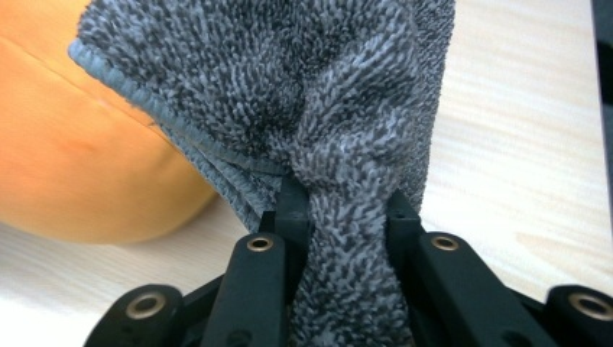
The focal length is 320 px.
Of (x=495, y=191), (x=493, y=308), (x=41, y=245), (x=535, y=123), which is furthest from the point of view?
(x=535, y=123)

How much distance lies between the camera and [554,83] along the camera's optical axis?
249 mm

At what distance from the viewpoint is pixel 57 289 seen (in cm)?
16.5

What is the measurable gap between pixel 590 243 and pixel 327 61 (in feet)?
0.689

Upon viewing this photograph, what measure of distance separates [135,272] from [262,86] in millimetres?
144

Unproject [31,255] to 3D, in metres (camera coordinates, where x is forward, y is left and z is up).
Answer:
(0.173, 0.152, -0.046)

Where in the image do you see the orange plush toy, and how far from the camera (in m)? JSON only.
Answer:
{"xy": [80, 158], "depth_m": 0.117}

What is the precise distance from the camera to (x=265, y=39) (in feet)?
0.266

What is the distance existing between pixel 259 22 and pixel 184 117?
31 millimetres

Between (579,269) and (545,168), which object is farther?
(545,168)

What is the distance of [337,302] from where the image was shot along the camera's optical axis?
2.85 inches

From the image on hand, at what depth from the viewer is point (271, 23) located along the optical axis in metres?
0.080

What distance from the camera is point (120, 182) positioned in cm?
12.2

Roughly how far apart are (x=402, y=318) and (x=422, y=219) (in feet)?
0.426

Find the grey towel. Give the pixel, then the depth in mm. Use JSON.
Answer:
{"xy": [347, 130], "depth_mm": 78}

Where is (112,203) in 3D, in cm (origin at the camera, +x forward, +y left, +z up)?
(12.9, 8.0, -1.2)

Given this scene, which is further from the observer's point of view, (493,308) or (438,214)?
(438,214)

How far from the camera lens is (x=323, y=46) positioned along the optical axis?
7.8 centimetres

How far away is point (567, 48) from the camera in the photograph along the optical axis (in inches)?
10.60
